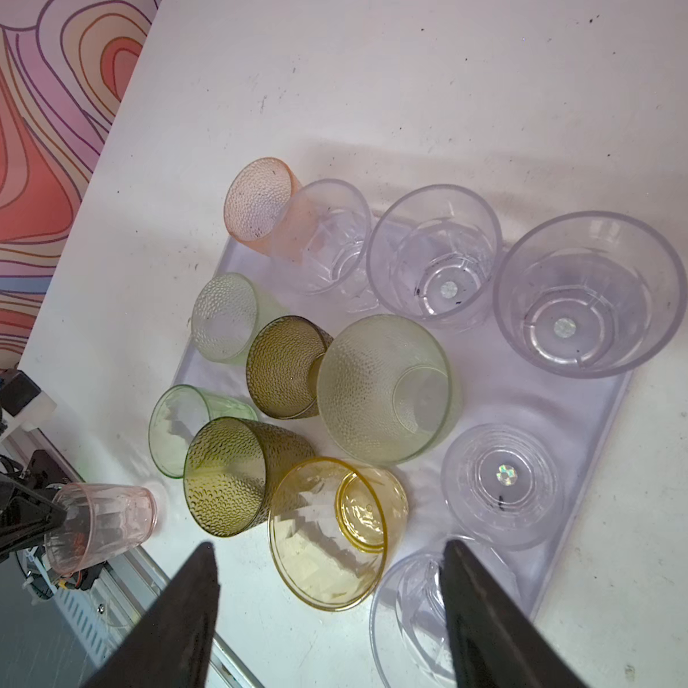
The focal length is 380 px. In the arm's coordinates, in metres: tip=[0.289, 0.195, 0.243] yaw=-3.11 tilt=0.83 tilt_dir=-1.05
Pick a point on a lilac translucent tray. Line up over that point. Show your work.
Lilac translucent tray: pixel (565, 409)
Going straight down, the gripper lands at: (455, 483)
Offset right in the image ~ 0.078 m
Offset up in the image ~ 0.049 m
Image right, in the arm's axes = (cos(yaw), sin(yaw)) = (cos(-3.11), sin(-3.11)) = (-1.000, -0.032)
Image up, in the arm's axes = (-sin(yaw), cos(yaw)) = (0.032, -1.000)
Move = offset right * image right + offset up * image up = 0.078 * (-1.000, -0.032) + 0.049 * (0.032, -1.000) = (-0.076, -0.051) m
Target = tip + move = (0.289, 0.195) + (-0.076, -0.051) = (0.213, 0.144) m
Length of the move = sqrt((-0.076)**2 + (-0.051)**2) = 0.092 m
Already lined up (within 0.02 m)? 0.092 >= 0.02, so no
